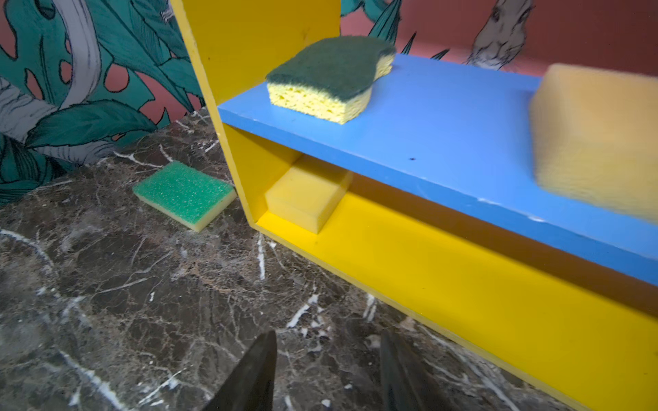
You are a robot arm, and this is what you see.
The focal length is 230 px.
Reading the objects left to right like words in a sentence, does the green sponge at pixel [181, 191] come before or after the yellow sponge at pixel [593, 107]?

before

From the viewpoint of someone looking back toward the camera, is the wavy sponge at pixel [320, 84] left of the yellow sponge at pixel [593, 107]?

no

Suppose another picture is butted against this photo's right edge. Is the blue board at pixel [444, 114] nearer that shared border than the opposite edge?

yes

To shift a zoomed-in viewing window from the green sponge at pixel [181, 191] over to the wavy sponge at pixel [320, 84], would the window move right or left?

right

